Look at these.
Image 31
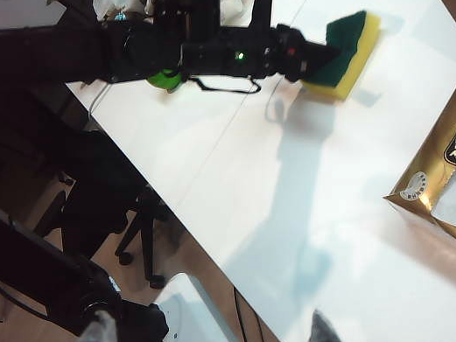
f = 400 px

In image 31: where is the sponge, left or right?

Right

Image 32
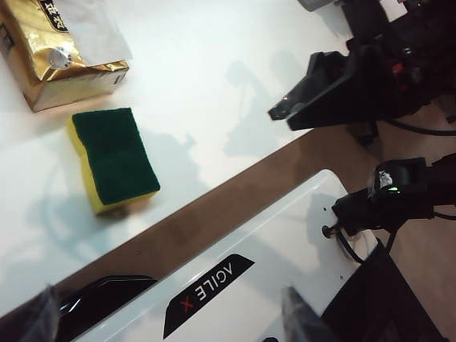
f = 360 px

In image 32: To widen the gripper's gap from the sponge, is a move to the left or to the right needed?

Right

